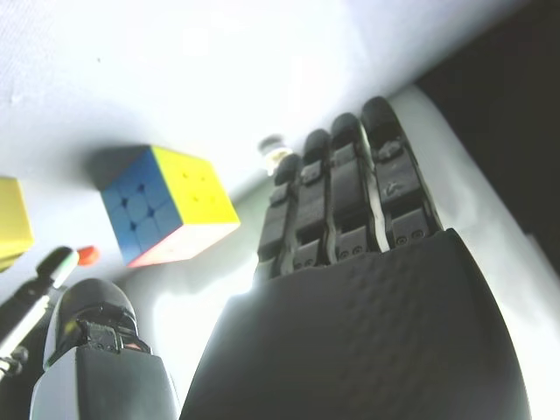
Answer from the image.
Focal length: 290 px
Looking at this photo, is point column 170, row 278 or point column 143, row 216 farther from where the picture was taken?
point column 170, row 278

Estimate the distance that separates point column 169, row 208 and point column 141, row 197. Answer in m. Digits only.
0.039

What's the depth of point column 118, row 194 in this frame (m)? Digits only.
0.296

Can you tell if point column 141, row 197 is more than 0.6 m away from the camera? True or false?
False

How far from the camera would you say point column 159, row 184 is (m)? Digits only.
0.274

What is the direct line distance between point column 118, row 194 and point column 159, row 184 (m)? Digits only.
0.058

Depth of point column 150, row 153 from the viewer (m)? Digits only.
0.279

